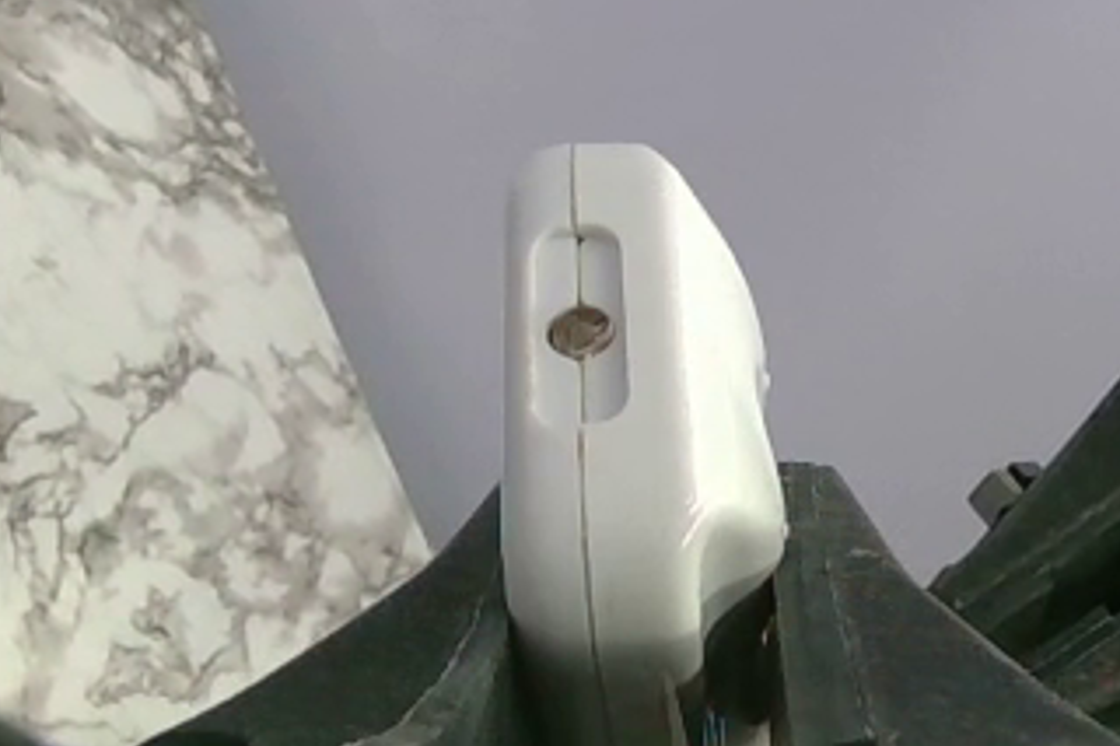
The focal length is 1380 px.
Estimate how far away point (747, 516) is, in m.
0.102
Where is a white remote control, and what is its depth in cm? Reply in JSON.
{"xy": [645, 527], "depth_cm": 9.6}
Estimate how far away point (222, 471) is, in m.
0.573
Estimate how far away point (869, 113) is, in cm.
76.0
